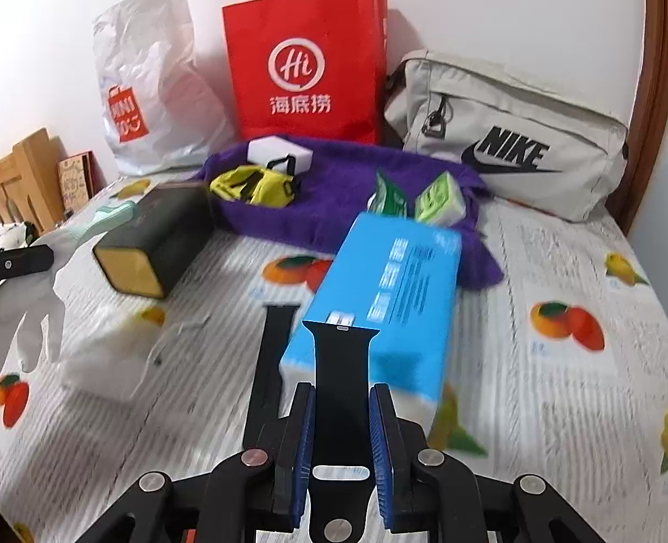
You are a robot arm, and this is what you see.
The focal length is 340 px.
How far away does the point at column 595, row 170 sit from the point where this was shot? 13.3 inches
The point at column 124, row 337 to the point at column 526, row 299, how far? 14.4 inches
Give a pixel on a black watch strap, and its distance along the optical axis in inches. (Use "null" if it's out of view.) column 341, row 373, 4.9 inches
